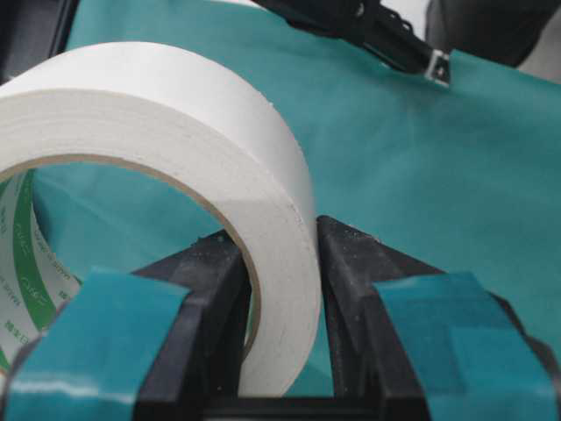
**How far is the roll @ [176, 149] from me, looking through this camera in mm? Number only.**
110

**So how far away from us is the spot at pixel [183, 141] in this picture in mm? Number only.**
109

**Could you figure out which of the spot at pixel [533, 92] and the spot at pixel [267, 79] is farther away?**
spot at pixel [267, 79]

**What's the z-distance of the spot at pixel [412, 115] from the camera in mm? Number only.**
373

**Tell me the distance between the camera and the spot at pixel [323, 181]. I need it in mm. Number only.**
412

